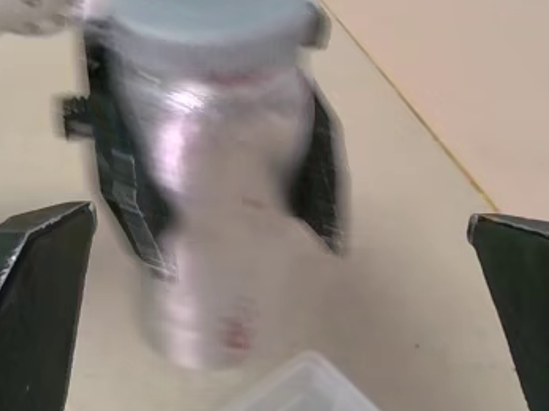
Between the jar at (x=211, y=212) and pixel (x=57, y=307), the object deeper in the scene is the jar at (x=211, y=212).
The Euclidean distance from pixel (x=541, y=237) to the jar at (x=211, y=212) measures 85mm.
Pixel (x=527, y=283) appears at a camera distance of 91mm.
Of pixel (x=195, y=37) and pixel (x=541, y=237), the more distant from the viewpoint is pixel (x=195, y=37).
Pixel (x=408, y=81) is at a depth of 525mm.
